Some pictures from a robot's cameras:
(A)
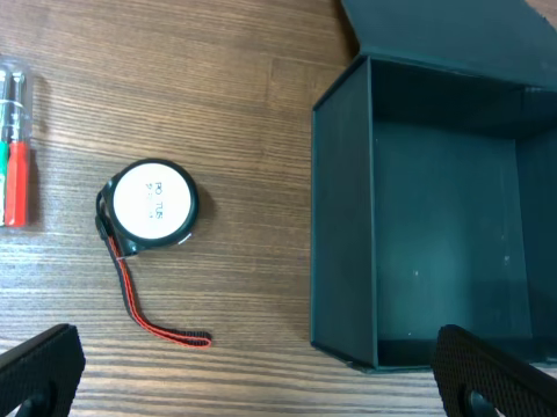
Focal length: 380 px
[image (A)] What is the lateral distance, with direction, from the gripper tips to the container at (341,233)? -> Right: 5.1 cm.
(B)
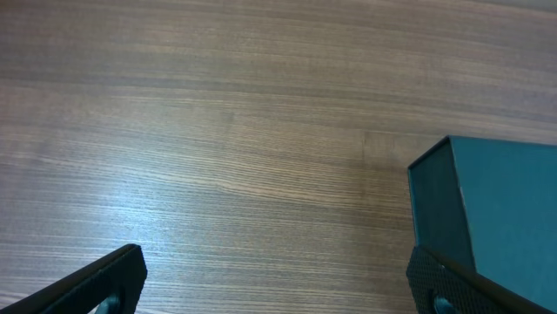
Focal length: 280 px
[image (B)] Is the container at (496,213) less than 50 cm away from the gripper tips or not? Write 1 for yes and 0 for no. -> 1
